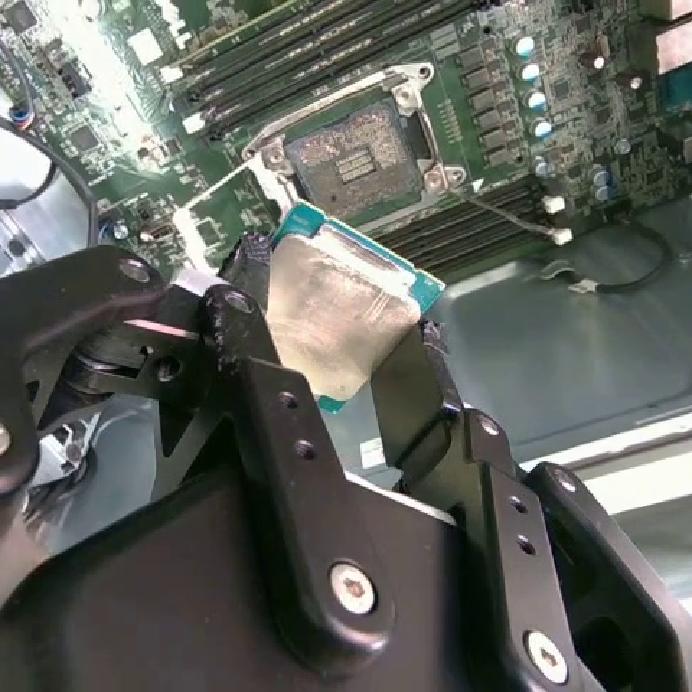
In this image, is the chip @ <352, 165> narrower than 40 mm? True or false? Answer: False
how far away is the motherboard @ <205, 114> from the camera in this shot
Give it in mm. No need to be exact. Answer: 273 mm
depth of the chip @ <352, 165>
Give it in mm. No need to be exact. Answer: 297 mm
